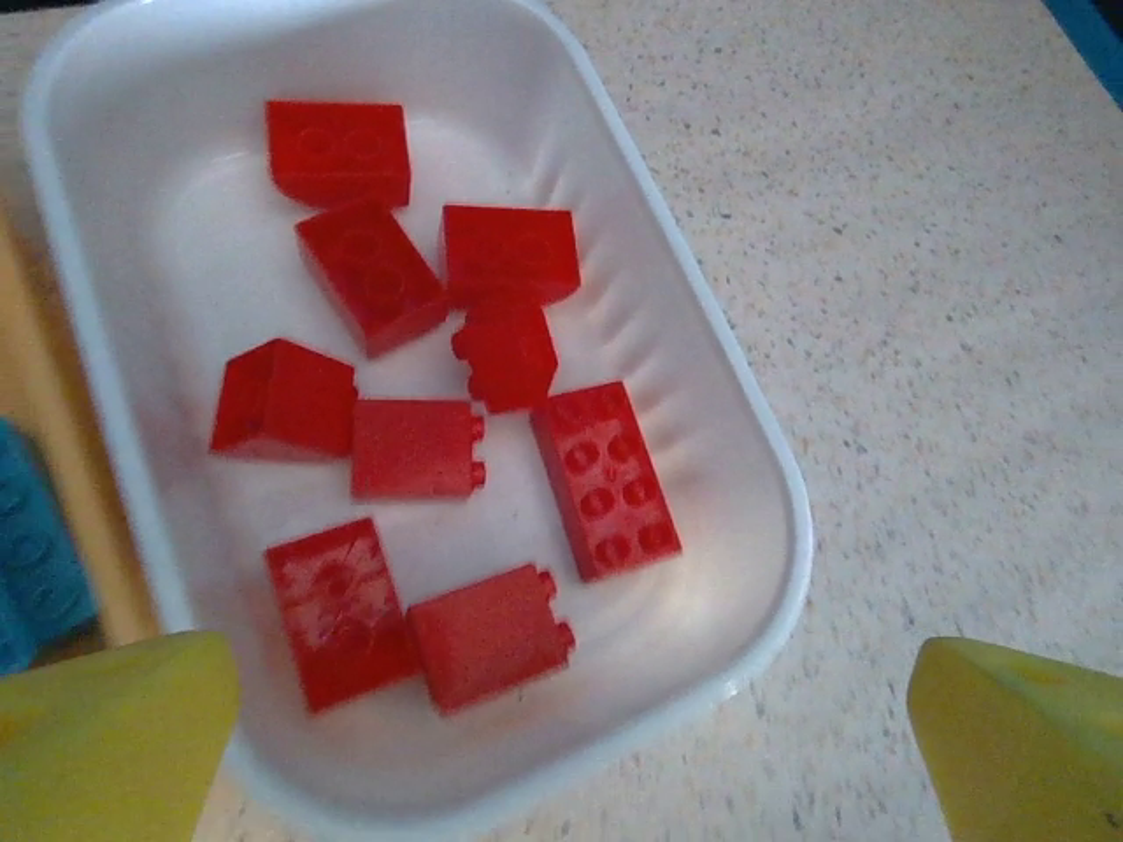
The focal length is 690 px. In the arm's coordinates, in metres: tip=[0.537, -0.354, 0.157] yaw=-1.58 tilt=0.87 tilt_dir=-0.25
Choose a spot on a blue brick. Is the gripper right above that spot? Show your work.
Blue brick: pixel (41, 570)
Where the gripper would land: (470, 675)
Error right in the picture ≈ -0.114 m
Error up in the picture ≈ 0.024 m
Picture right, in the arm's axes = (cos(yaw), sin(yaw)) = (cos(-1.58), sin(-1.58)) = (-0.009, -1.000)
Picture up, in the arm's axes = (-sin(yaw), cos(yaw)) = (1.000, -0.009)
Move = error right × picture right + error up × picture up = -0.114 × (-0.009, -1.000) + 0.024 × (1.000, -0.009) = (0.025, 0.114) m
Goal = tip + move = (0.537, -0.354) + (0.025, 0.114) = (0.562, -0.240) m
Distance to move = √(0.025² + 0.114²) = 0.117 m
Lined up (within 0.02 m)? 0.117 ≥ 0.02, so no
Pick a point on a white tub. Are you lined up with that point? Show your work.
White tub: pixel (169, 223)
Where the gripper would land: (470, 675)
Error right in the picture ≈ -0.108 m
Error up in the picture ≈ 0.142 m
Picture right, in the arm's axes = (cos(yaw), sin(yaw)) = (cos(-1.58), sin(-1.58)) = (-0.009, -1.000)
Picture up, in the arm's axes = (-sin(yaw), cos(yaw)) = (1.000, -0.009)
Move = error right × picture right + error up × picture up = -0.108 × (-0.009, -1.000) + 0.142 × (1.000, -0.009) = (0.143, 0.107) m
Goal = tip + move = (0.537, -0.354) + (0.143, 0.107) = (0.680, -0.247) m
Distance to move = √(0.143² + 0.107²) = 0.179 m
Lined up (within 0.02 m)? 0.179 ≥ 0.02, so no
